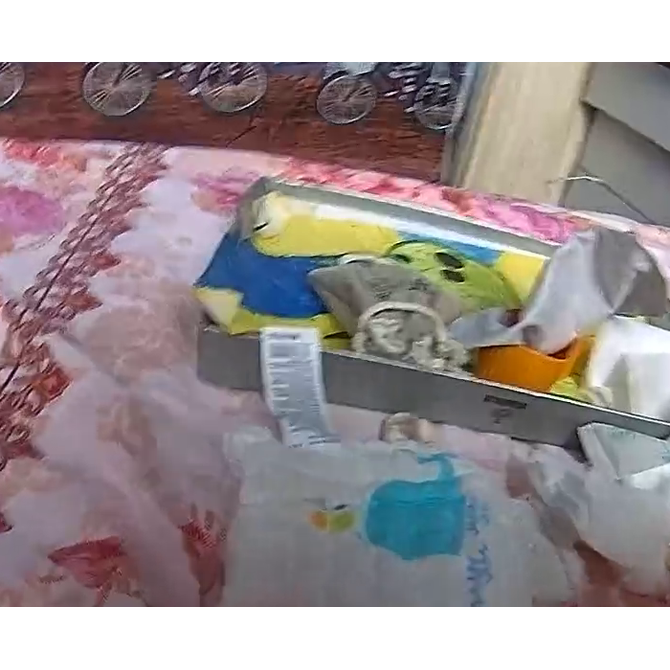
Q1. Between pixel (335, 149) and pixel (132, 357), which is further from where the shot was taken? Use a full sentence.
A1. Depth comparison of pixel (132, 357) and pixel (335, 149): the farther is pixel (335, 149).

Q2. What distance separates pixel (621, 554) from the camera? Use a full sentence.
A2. In camera coordinates, pixel (621, 554) has a depth of 0.283 metres.

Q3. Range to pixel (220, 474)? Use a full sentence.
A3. The distance from the camera to pixel (220, 474) is 0.314 metres.

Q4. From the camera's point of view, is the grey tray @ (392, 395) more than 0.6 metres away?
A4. No.

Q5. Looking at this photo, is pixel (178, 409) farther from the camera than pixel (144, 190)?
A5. No.

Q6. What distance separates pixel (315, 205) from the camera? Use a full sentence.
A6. Along the camera's viewing axis, pixel (315, 205) is 0.571 metres out.

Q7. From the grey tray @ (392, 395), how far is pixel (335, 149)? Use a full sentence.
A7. As the crow flies, the grey tray @ (392, 395) to pixel (335, 149) is 0.847 metres.

